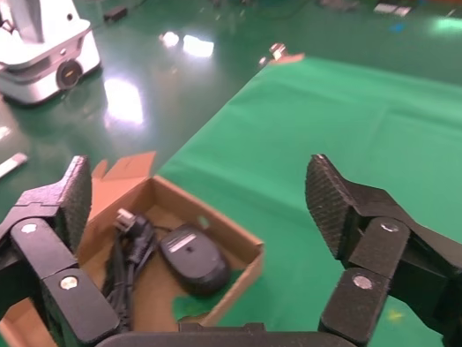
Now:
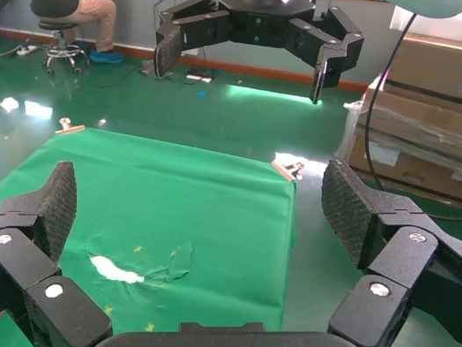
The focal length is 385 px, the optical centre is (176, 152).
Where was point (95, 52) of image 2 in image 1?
out of view
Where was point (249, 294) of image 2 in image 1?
out of view
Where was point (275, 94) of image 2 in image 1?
out of view
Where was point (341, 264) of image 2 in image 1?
out of view
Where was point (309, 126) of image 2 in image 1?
out of view
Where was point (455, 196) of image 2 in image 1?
out of view
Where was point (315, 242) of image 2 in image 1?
out of view
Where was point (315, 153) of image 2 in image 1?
out of view
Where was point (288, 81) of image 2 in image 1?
out of view
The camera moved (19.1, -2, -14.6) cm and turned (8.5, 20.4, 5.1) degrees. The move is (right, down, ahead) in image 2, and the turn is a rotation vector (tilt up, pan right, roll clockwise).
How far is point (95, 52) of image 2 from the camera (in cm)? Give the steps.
Match in image 1: out of view, so can't triangulate
Depth ≈ 342.8 cm
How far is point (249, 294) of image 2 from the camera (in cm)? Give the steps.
Match in image 1: out of view, so can't triangulate
Depth ≈ 58.8 cm
